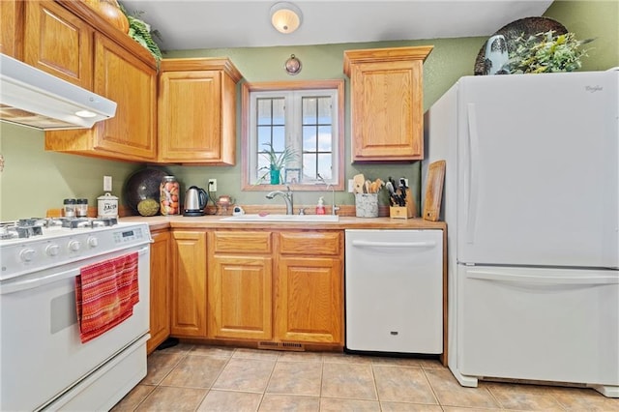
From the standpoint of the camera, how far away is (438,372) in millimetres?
1823

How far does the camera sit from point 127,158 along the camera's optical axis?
2.18 meters

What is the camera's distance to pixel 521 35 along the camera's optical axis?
7.02ft

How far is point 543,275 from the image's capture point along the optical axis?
1626 mm

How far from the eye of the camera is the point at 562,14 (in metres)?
2.16

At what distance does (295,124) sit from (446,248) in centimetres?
165

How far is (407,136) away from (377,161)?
32cm

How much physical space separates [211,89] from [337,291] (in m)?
1.82

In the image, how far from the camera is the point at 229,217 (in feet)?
8.19

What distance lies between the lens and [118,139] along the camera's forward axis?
6.67 feet

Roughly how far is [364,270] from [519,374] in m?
1.00

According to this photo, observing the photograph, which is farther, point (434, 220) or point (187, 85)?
point (187, 85)

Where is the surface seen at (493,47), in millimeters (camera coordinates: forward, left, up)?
(2129, -1304, 1119)

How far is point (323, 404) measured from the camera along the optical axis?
1545mm

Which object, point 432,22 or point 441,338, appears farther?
point 432,22

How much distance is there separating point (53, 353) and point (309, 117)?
231 cm

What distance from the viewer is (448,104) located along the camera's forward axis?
184cm

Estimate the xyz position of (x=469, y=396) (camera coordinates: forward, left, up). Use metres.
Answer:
(1.61, -0.86, -1.02)

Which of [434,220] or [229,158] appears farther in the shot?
[229,158]

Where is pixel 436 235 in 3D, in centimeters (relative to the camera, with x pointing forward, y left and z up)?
(187, -79, -18)

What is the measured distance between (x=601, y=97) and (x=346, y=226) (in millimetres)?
1503
